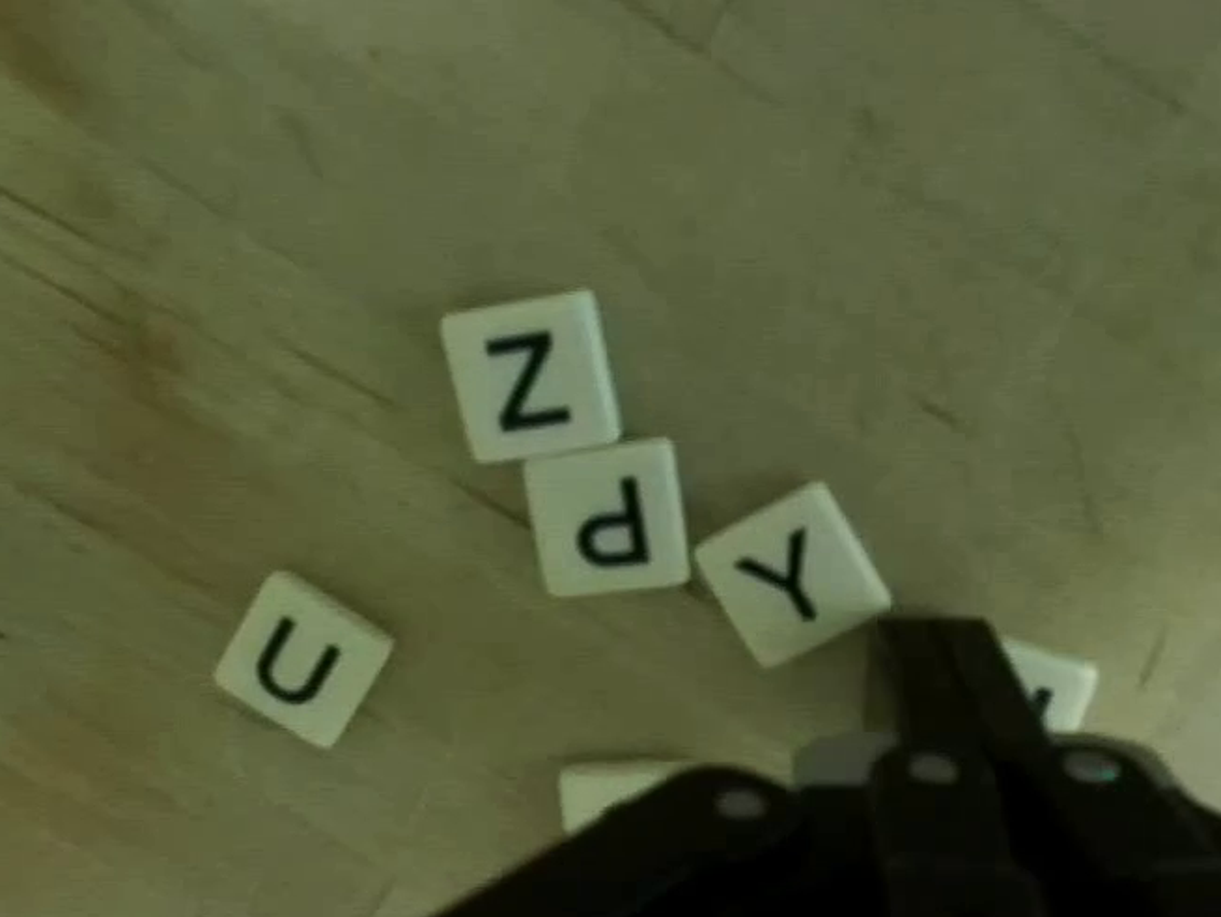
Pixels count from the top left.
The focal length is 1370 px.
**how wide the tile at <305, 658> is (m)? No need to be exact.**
Approximately 0.02 m.

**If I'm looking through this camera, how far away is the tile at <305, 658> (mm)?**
The depth is 180 mm.

